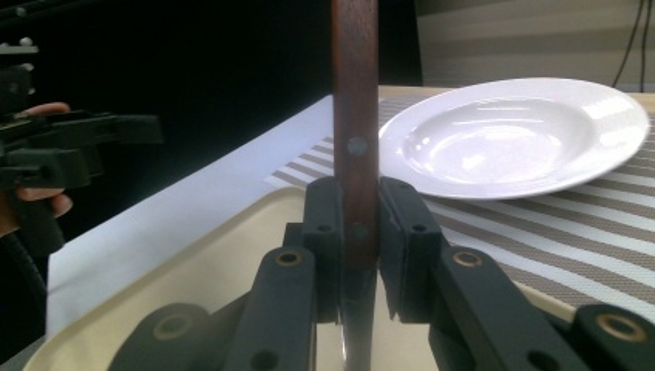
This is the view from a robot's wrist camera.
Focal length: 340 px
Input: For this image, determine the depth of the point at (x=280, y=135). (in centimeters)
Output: 53.6cm
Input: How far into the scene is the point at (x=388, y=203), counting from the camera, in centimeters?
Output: 8.6cm
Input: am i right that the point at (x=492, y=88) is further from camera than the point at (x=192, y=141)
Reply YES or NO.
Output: NO
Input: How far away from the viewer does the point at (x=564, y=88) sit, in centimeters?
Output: 31.4cm
